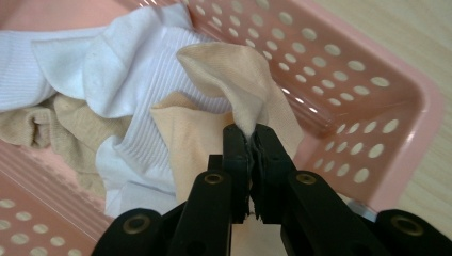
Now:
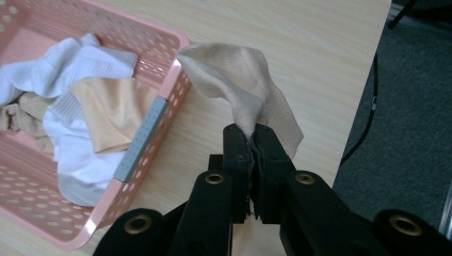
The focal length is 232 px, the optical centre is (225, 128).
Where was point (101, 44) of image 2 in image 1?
[194, 25]
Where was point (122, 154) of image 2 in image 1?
hidden
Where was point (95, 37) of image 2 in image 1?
[187, 12]
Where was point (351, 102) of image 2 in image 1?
out of view
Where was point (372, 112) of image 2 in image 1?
hidden
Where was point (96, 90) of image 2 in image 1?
[206, 131]
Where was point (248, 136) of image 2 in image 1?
on the gripper
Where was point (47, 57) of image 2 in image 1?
[111, 40]
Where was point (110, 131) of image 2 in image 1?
hidden
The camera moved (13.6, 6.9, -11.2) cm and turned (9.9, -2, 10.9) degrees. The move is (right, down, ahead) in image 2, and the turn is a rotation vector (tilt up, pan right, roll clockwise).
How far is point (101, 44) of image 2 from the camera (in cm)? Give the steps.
Same point in image 1: (194, 25)
Lens distortion: small
Corrected for the turn = (194, 25) rotated by (-9.9, 2, -10.9) degrees = (190, 76)
Disparity in x = 190 - 101 = 89 px
Pixels from centre = 190 - 225 = -35 px
Depth = (focal length × move right - pixels from centre × move ahead) / disparity = (232 × 13.6 - (-35) × (-11.2)) / 89 = (3155.2 - 392) / 89 = 2763.2 / 89 = 31.0 cm
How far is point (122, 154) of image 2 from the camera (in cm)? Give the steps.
Same point in image 1: hidden, so can't triangulate
Depth by eye ≈ 26.6 cm
